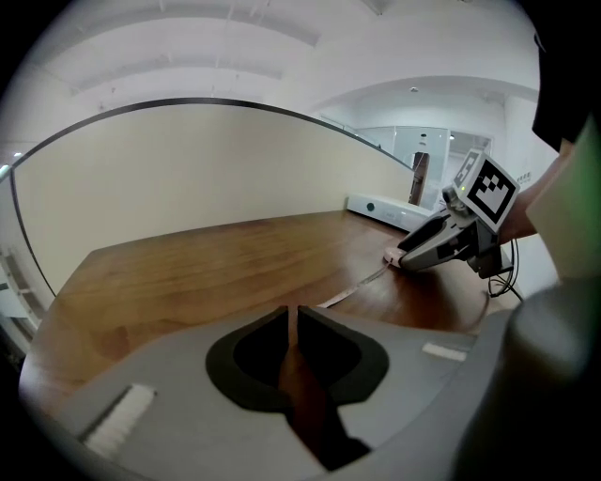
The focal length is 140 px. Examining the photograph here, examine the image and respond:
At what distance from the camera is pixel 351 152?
411 millimetres

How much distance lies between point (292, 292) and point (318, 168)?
345mm

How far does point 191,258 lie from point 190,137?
0.22 m

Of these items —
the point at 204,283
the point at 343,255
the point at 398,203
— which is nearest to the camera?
the point at 204,283

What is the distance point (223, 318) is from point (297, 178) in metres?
0.34

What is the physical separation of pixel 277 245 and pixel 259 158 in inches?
7.83

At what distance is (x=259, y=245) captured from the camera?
226 mm

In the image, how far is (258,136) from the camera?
0.26m

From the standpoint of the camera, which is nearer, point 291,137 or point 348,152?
point 291,137

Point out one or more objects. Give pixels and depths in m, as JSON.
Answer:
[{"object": "thin pale tape", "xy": [337, 299], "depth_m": 0.140}]

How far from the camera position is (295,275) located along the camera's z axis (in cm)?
16.9

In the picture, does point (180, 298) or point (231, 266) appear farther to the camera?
point (231, 266)

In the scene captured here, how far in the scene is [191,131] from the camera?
0.19 meters

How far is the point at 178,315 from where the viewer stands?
0.323 ft

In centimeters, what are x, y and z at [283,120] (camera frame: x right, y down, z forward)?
(-3.2, -26.7, 26.7)

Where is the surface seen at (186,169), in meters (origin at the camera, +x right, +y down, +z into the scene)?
(-0.209, -0.129, 0.211)

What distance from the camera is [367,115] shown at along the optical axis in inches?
113.72

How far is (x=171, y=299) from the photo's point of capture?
111 millimetres
